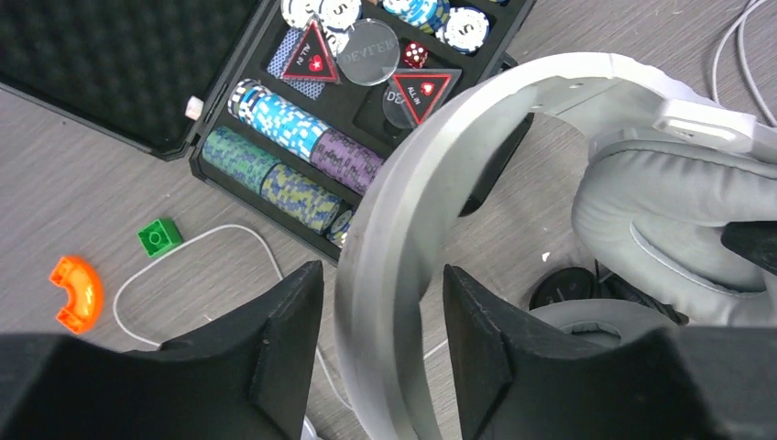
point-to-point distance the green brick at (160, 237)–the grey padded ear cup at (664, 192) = 18 inches
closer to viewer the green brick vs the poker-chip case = The poker-chip case
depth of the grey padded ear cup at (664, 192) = 6 inches
